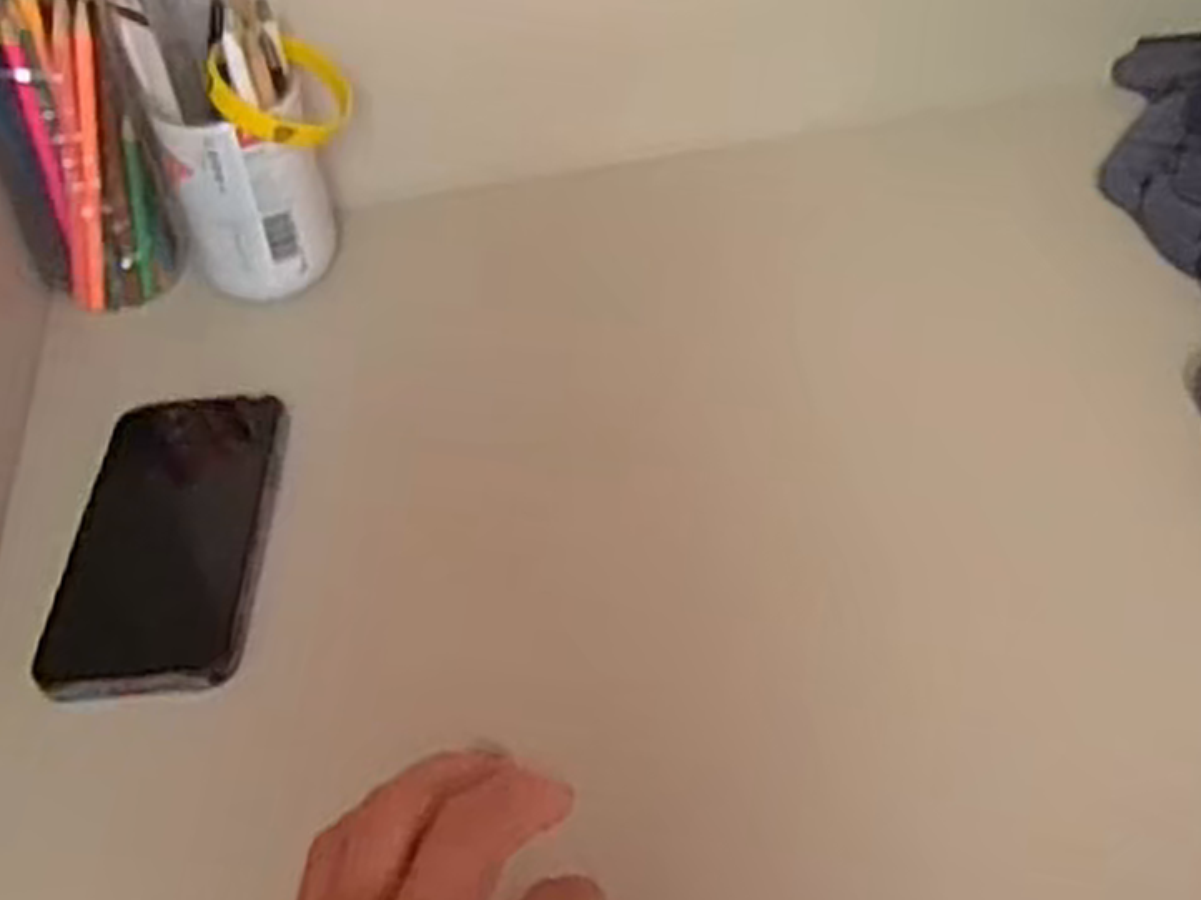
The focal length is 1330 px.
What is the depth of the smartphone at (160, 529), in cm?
52.9
